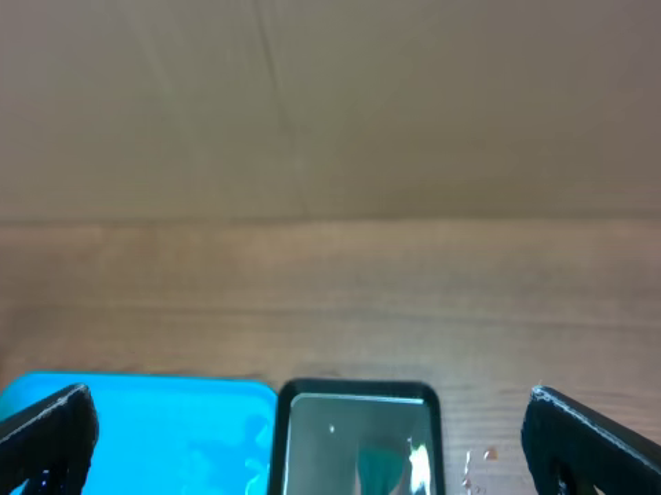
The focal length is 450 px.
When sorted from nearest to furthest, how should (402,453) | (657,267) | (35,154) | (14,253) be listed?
1. (402,453)
2. (657,267)
3. (35,154)
4. (14,253)

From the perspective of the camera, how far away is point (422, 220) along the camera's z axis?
70.0 cm

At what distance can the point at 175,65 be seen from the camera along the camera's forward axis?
0.507 meters

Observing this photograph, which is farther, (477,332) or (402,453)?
(477,332)

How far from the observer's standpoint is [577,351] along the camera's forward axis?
55.9 cm

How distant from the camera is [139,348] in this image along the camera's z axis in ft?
2.104

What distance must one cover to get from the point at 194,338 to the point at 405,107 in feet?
1.397

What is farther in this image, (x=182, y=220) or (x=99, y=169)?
(x=182, y=220)

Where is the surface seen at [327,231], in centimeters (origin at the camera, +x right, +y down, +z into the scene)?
(-0.6, -2.5, 71.6)

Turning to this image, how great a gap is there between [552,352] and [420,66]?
1.238ft

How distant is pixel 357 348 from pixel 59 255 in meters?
0.559

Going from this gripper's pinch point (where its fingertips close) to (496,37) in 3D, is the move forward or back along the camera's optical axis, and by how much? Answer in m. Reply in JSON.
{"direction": "forward", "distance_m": 0.358}

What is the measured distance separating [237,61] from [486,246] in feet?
1.395

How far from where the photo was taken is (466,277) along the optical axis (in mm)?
638

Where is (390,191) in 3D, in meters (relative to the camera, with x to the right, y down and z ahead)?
(0.086, -0.081, 0.653)

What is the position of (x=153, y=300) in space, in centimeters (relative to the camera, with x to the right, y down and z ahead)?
(-27.7, 8.3, 68.6)

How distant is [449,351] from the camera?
0.579 m

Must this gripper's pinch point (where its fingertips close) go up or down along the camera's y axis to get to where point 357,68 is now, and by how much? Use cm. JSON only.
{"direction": "up", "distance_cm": 23.3}

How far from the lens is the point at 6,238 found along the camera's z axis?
0.811 metres

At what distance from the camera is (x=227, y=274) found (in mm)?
696

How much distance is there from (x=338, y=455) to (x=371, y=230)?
33.2 centimetres

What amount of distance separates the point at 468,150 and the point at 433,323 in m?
0.231

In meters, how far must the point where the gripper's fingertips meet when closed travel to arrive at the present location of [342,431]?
0.481

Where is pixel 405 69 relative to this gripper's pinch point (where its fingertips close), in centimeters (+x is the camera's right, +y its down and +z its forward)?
(8.7, -22.9, 39.6)

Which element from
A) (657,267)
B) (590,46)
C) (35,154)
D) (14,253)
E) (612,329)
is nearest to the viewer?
(590,46)

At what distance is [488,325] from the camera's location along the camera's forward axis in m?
0.593

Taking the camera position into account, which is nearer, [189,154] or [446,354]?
[446,354]
